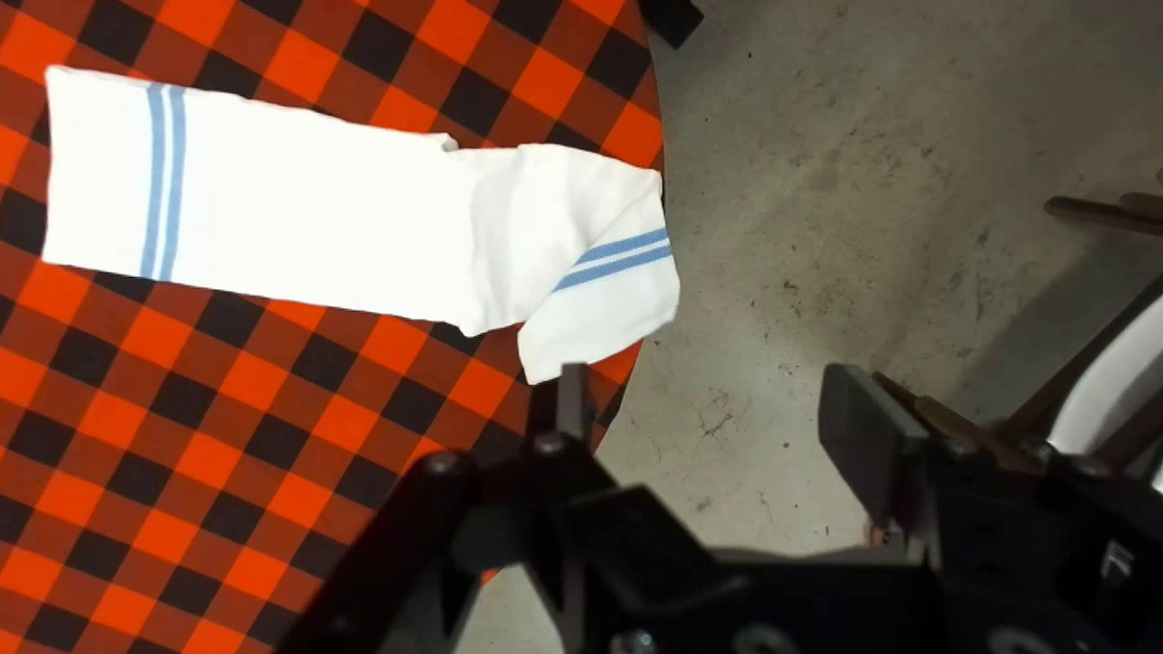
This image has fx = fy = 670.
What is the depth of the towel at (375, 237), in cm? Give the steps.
Physical size ≈ 47.8 cm
Opposite edges: (47, 185), (679, 285)
Size in pixels = √((679 - 47)² + (285 - 185)²) = 640 px
Depth = focal length · physical size / size in pixels = 670 · 47.8 / 640 = 50.0 cm
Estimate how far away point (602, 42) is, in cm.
50.8
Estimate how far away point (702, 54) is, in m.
1.250
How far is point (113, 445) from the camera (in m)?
0.547
